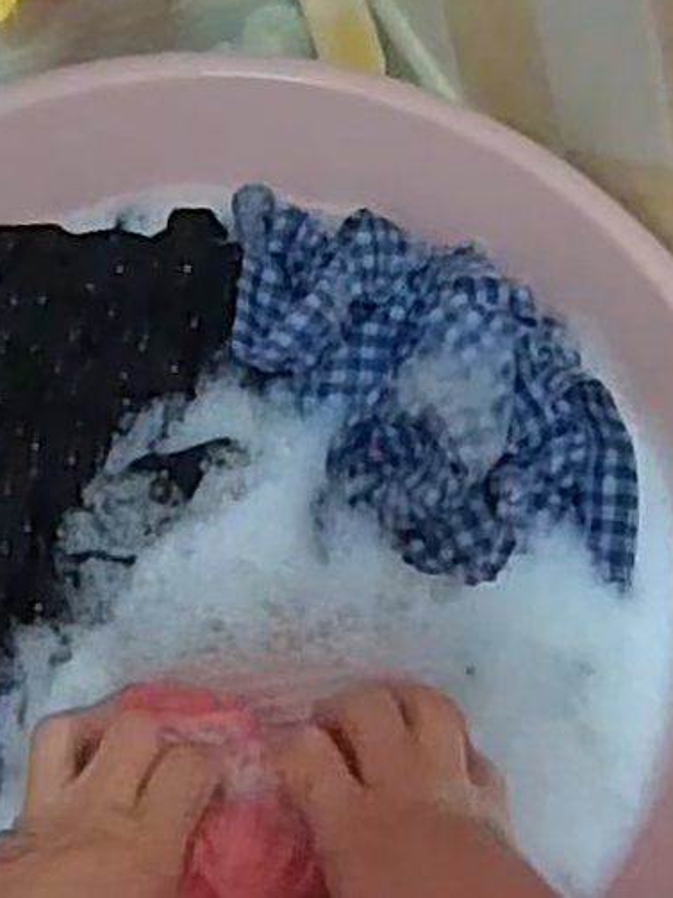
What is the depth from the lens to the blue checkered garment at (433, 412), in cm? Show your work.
Edge pixels: (242, 188), (629, 585)
Actual span across the view ≈ 24.9 cm
Span in pixels = √((629 - 242)² + (585 - 188)²) = 554 px
Focal length ≈ 1310 px
Depth = focal length · actual span / span in pixels = 1310 · 24.9 / 554 = 58.9 cm
